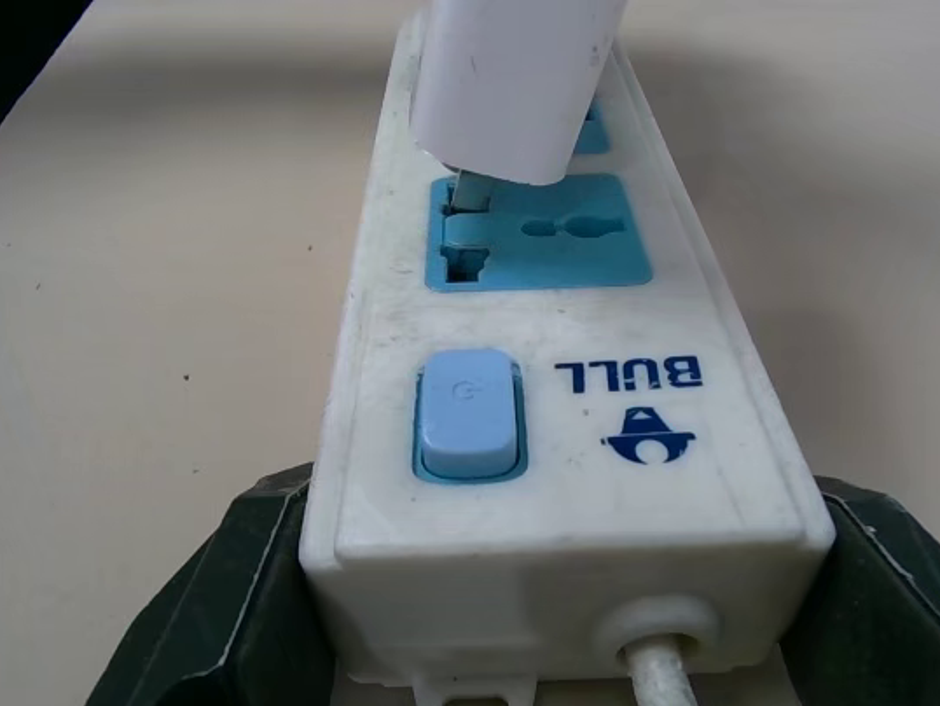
Looking at the blue switch at (469, 411), how wide is it (centimeters)? Answer in JSON.
Answer:
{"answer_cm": 1.1}
What's the as-the-crow-flies distance from the blue switch at (469, 411) to the power strip at (659, 511) (centimeters)? Answer in JSON.
Answer:
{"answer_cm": 2.3}
Distance of the power strip at (659, 511) from the lens (centimeters)? Answer in JSON.
Answer:
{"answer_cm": 7.0}
